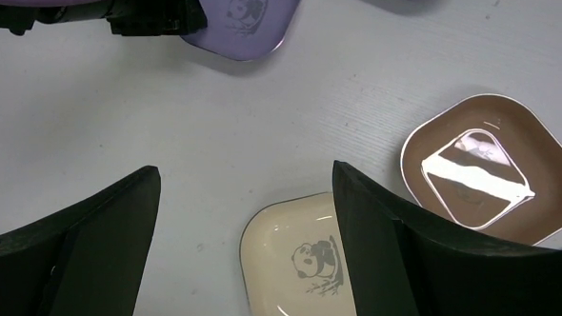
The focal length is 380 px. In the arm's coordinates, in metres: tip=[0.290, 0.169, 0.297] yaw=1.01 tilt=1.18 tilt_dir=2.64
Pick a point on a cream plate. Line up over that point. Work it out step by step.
Cream plate: at (291, 254)
Going straight down, the gripper lands at: (293, 216)
Offset right in the picture ≈ -0.004 m
Offset up in the picture ≈ -0.039 m
Picture right, in the arm's axes = (cos(yaw), sin(yaw)) = (cos(1.01), sin(1.01)) = (0.532, 0.847)
Picture up, in the arm's axes = (-sin(yaw), cos(yaw)) = (-0.847, 0.532)
Move = offset right × picture right + offset up × picture up = -0.004 × (0.532, 0.847) + (-0.039) × (-0.847, 0.532) = (0.031, -0.024) m
Target = tip + move = (0.290, 0.169) + (0.031, -0.024) = (0.321, 0.145) m
Distance to move = √(0.031² + (-0.024)²) = 0.039 m
Lined up before the move (within 0.02 m)? 0.039 ≥ 0.02, so no
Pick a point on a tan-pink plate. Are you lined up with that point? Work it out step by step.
Tan-pink plate: at (482, 164)
Going straight down, the gripper lands at: (293, 216)
Offset right in the picture ≈ 0.197 m
Offset up in the picture ≈ 0.047 m
Picture right, in the arm's axes = (cos(yaw), sin(yaw)) = (cos(1.01), sin(1.01)) = (0.532, 0.847)
Picture up, in the arm's axes = (-sin(yaw), cos(yaw)) = (-0.847, 0.532)
Move = offset right × picture right + offset up × picture up = 0.197 × (0.532, 0.847) + 0.047 × (-0.847, 0.532) = (0.065, 0.192) m
Target = tip + move = (0.290, 0.169) + (0.065, 0.192) = (0.355, 0.361) m
Distance to move = √(0.065² + 0.192²) = 0.203 m
Lined up (within 0.02 m)? 0.203 ≥ 0.02, so no
